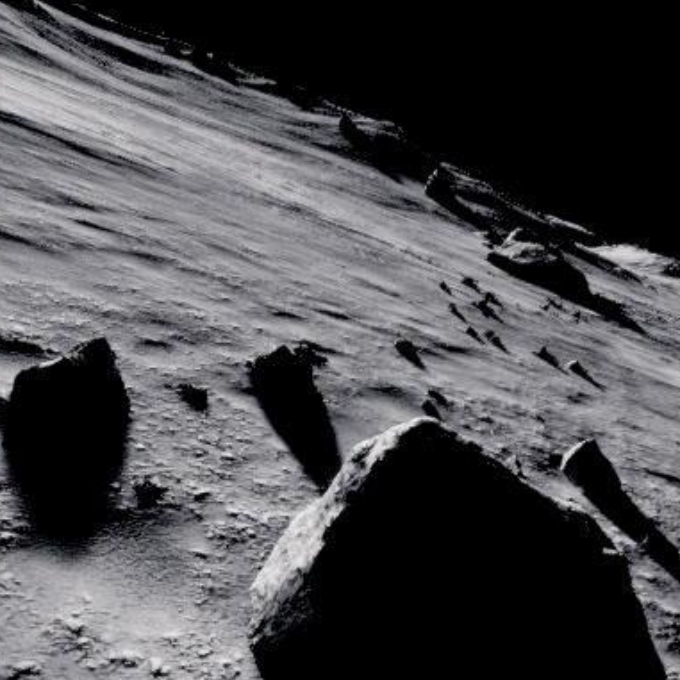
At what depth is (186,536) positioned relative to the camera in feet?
10.5

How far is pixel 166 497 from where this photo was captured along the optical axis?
3.46m

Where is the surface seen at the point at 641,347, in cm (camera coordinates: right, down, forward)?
(1197, 38, 2256)

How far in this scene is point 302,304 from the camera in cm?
908

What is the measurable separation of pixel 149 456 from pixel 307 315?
16.4 ft

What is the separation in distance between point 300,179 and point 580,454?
32062mm

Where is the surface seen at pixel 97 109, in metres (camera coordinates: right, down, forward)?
(-10.37, -9.65, 26.06)

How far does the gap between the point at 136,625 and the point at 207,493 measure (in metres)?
1.20

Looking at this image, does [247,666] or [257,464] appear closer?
[247,666]

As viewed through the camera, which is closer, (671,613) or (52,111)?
(671,613)

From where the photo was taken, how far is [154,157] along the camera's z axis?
18752 mm

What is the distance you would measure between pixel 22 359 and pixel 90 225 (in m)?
4.89

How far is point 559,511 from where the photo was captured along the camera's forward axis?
263 cm

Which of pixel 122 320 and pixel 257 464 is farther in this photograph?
pixel 122 320

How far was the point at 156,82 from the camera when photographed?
231 feet

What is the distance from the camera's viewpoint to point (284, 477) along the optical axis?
165 inches

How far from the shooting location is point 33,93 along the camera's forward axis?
2238cm

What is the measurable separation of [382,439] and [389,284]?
438 inches

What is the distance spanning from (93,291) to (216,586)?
4.39m

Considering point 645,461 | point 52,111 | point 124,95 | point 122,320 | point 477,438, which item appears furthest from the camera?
point 124,95

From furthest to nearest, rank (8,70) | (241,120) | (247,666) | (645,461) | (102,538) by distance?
1. (241,120)
2. (8,70)
3. (645,461)
4. (102,538)
5. (247,666)

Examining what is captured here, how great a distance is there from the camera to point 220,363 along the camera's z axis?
579 cm

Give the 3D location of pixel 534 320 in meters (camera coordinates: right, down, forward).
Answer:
(5.83, -0.50, 17.19)
